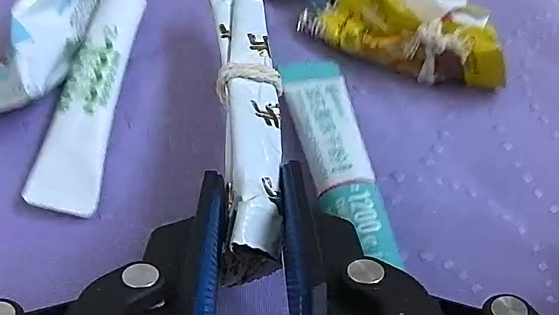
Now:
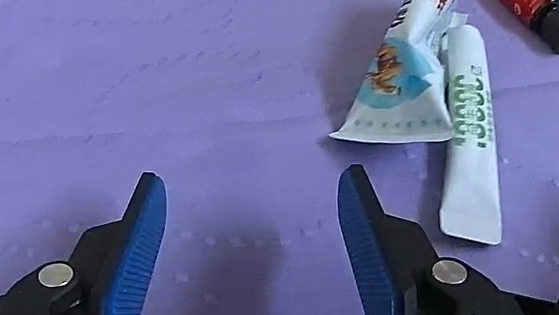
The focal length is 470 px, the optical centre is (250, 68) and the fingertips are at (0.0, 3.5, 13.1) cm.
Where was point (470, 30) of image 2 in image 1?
out of view
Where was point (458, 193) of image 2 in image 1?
[51, 163]
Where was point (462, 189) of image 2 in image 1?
[56, 157]
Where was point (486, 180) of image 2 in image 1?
[89, 147]
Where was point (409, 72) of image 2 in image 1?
[11, 42]
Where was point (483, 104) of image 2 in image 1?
[105, 66]
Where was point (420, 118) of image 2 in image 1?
[12, 87]
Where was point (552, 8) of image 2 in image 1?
out of view
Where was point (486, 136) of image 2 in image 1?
[98, 100]
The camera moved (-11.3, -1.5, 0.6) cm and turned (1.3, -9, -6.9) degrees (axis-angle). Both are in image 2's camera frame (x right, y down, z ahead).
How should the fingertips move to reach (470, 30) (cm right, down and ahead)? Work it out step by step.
Same point in image 1: out of view, so can't triangulate
Depth by eye ≈ 18.6 cm
Right of the camera ≈ 9.4 cm
Down from the camera ≈ -1.6 cm
Offset = (right, down, depth) − fingertips = (9.4, -1.6, 18.6) − (0.0, 3.5, 13.1) = (9.4, -5.1, 5.5) cm
If I closed now, would that point be between the fingertips? no
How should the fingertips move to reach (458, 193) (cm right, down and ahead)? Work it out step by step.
Same point in image 1: (51, 163)
Lens distortion: too large to triangulate
Depth by eye ≈ 14.0 cm
Right of the camera ≈ 6.8 cm
Down from the camera ≈ 4.1 cm
Offset = (right, down, depth) − fingertips = (6.8, 4.1, 14.0) − (0.0, 3.5, 13.1) = (6.8, 0.6, 0.9) cm
If I closed now, would that point be between the fingertips? no
